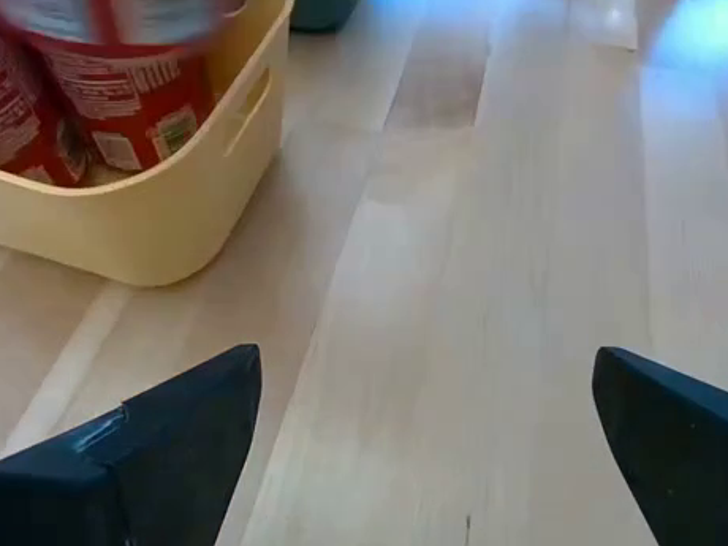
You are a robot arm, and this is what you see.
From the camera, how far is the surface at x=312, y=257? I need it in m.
Looks like 0.233 m.

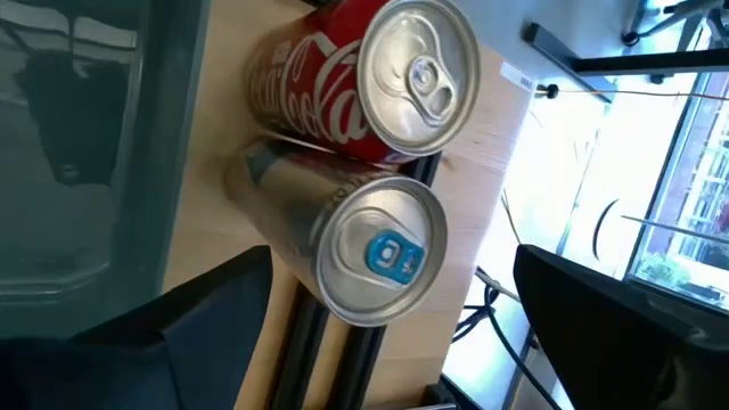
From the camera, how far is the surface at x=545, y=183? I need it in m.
Looks like 1.858 m.

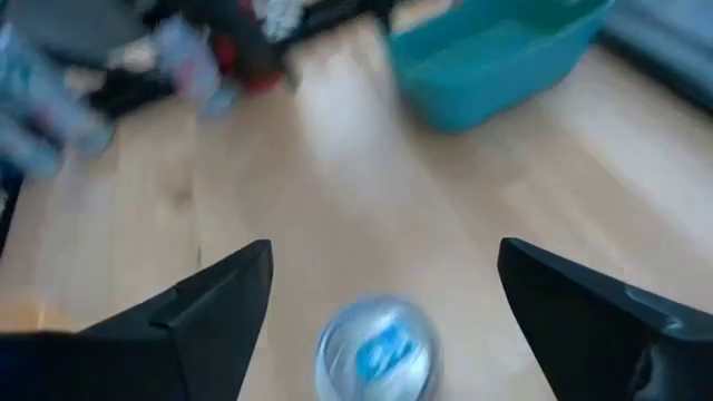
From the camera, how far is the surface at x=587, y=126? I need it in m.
Looks like 0.344 m.

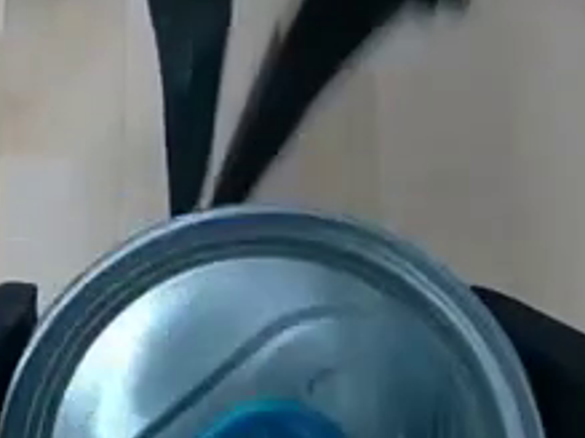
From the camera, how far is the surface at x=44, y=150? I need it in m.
Looks like 0.314 m.

